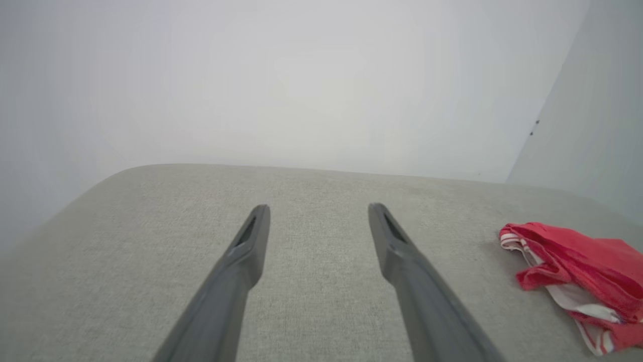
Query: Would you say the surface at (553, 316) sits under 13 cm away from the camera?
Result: Nope
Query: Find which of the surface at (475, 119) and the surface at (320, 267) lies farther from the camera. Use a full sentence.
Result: Ranking the surface at (475, 119) and the surface at (320, 267) by depth, the farther comes out as the surface at (475, 119).
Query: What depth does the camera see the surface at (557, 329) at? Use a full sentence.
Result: The depth of the surface at (557, 329) is 23.3 cm.
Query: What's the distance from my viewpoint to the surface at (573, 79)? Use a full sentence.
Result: From the viewpoint of this photo, the surface at (573, 79) is 66.0 cm away.
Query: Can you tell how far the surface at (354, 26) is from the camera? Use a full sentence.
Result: The surface at (354, 26) appears at a camera distance of 56.4 cm.
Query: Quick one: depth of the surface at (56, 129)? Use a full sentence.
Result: From where the picture was taken, the surface at (56, 129) is about 59.8 cm away.
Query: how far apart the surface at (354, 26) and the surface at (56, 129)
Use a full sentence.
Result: The distance separating the surface at (354, 26) and the surface at (56, 129) is roughly 78.0 cm.
